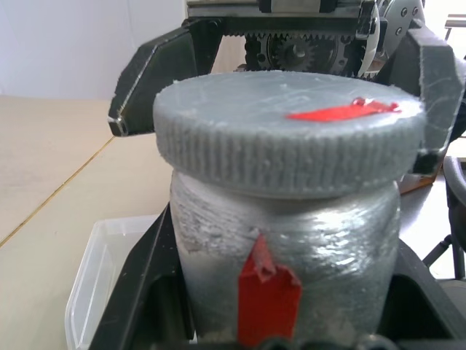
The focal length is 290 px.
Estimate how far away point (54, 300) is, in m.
0.213
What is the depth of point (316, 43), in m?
0.110
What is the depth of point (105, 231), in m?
0.212
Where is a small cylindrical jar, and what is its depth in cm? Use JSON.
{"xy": [333, 214], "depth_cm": 5.7}
